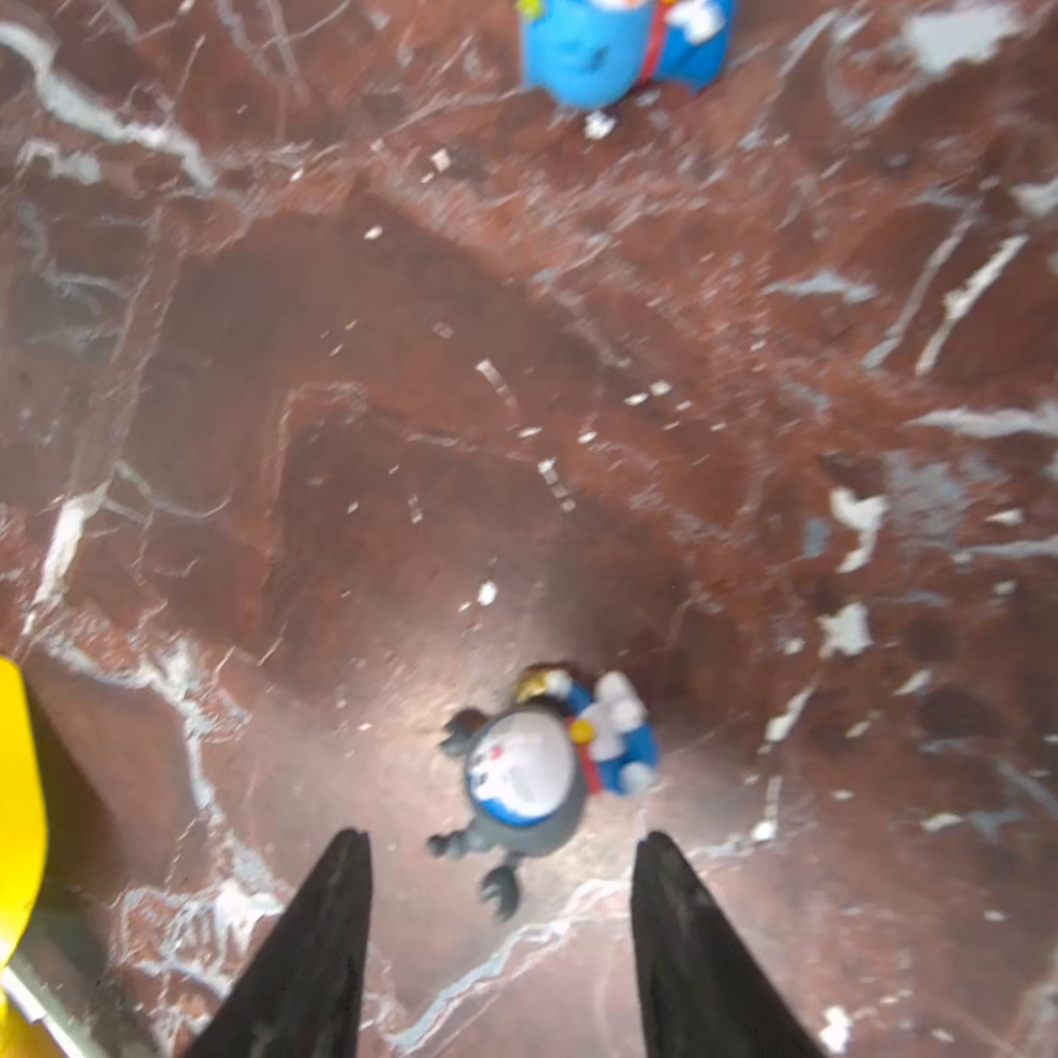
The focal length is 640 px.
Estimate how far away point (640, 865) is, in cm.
8.6
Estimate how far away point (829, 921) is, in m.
0.14
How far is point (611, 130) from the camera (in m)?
0.16
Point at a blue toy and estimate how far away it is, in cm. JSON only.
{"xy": [613, 29], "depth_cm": 13.6}
